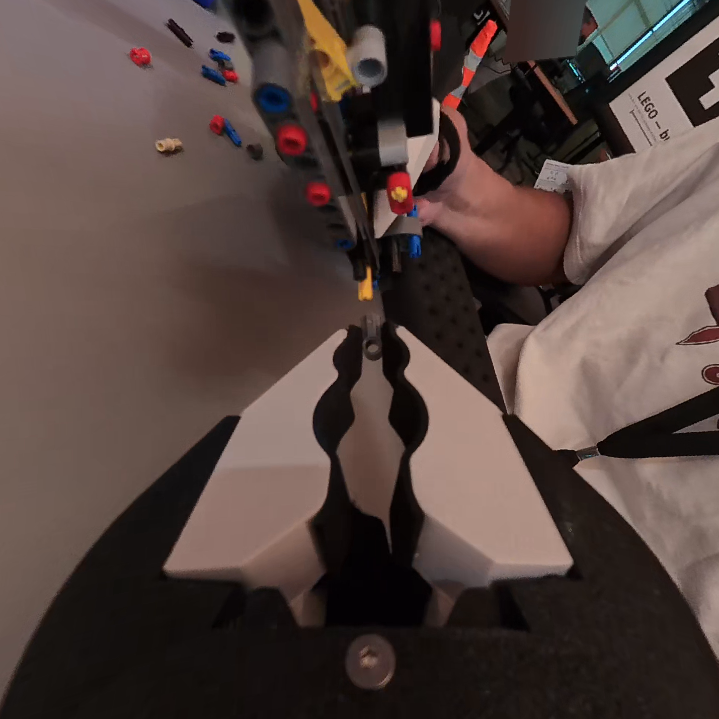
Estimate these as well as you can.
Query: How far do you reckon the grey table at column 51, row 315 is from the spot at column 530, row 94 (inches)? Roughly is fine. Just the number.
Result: 147
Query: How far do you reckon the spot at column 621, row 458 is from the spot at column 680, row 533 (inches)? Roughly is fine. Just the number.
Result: 2
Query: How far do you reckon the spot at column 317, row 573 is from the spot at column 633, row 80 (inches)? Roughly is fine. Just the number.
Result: 32
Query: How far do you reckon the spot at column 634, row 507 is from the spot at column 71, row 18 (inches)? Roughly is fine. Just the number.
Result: 17
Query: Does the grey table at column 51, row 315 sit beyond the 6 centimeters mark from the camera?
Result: Yes
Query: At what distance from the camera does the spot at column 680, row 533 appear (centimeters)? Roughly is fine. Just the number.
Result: 24
